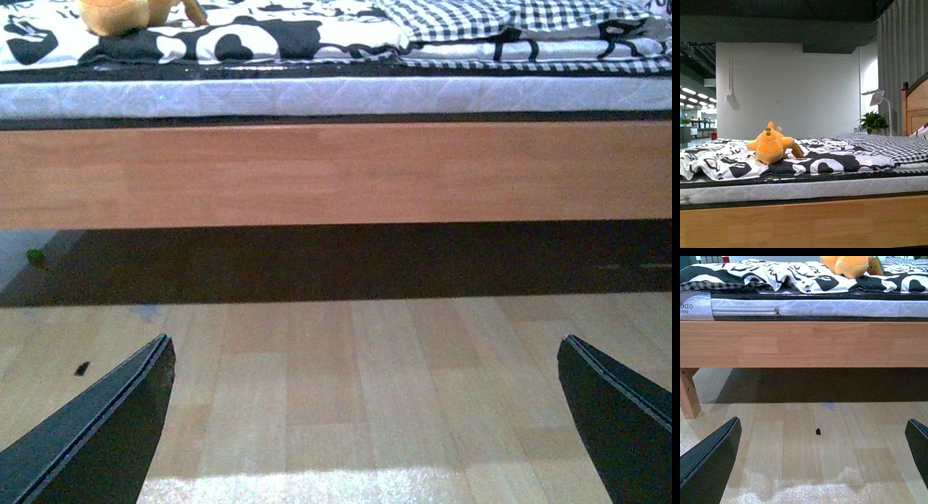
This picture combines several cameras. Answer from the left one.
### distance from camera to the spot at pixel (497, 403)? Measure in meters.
Approx. 0.795 metres

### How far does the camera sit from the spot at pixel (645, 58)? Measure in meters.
Approx. 0.743 metres

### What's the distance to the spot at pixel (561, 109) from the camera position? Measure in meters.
Approx. 0.728 metres

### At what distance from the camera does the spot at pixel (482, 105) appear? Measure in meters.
Approx. 0.715 metres

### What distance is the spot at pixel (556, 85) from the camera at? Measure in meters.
Approx. 0.710 metres

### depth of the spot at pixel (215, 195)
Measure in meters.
Approx. 0.729 metres

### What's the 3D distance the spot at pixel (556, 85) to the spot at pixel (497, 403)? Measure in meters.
Approx. 0.541 metres

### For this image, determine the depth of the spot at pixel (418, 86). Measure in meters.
Approx. 0.695 metres

